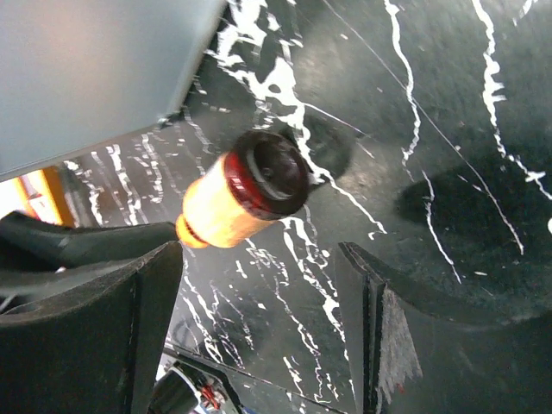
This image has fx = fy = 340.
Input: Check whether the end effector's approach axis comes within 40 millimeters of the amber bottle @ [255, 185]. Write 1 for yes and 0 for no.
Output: 1
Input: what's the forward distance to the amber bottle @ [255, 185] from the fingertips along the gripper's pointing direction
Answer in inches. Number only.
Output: 0.8
